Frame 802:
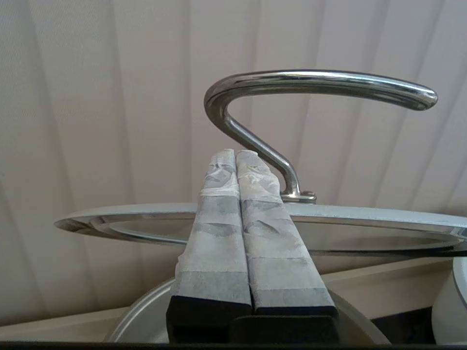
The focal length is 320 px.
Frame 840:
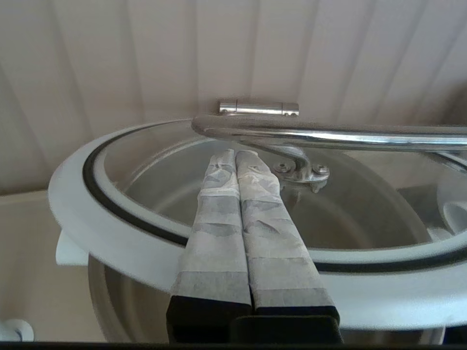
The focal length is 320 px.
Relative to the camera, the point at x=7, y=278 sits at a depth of 37cm.
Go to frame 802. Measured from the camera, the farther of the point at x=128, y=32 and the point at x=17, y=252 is the point at x=17, y=252.
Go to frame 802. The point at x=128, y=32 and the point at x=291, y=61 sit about 18cm from each other.
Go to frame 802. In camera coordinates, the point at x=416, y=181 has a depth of 51cm.
